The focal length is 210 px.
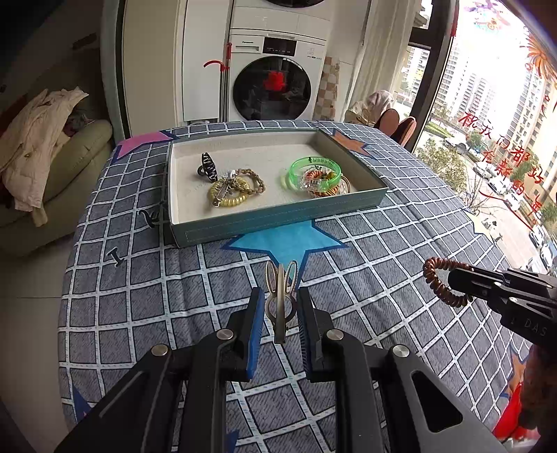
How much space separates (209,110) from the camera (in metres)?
1.124

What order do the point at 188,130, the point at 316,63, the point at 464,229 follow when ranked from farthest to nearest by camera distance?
the point at 316,63
the point at 188,130
the point at 464,229

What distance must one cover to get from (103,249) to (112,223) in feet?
0.146

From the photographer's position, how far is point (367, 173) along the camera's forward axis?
1.041ft

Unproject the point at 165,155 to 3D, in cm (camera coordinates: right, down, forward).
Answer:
(-21.1, -15.1, 33.3)

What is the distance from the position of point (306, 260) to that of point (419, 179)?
382 millimetres

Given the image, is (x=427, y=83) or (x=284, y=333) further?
(x=427, y=83)

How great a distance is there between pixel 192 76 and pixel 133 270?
1.268 metres

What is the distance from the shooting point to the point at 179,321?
6.34 inches

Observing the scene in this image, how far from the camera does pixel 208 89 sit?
100.8cm

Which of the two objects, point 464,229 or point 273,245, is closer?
point 273,245

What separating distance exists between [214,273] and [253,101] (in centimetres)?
126.9

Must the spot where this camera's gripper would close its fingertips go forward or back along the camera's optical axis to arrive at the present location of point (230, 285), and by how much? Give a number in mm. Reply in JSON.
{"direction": "forward", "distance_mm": 62}

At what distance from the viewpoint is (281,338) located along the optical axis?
0.367ft

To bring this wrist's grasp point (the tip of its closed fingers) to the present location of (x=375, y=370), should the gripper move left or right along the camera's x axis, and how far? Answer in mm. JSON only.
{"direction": "right", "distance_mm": 35}

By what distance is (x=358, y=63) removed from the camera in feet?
3.804

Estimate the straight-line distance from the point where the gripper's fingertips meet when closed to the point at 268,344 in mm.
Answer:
61

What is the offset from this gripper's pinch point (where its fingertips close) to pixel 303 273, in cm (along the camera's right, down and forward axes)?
(2.3, 0.1, 8.2)

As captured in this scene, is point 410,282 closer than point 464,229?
Yes

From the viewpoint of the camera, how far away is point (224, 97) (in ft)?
2.991

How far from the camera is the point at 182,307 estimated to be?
0.171 metres

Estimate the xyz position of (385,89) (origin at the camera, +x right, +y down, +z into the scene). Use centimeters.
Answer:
(63.6, -91.0, 96.2)

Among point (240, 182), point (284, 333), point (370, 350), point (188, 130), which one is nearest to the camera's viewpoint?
point (370, 350)

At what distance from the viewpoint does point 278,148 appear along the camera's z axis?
380 millimetres

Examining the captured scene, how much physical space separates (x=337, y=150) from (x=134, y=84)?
97.7 centimetres

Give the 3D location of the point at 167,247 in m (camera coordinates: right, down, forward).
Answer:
(-0.121, 0.010, 0.208)

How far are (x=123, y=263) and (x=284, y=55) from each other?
134.2 cm
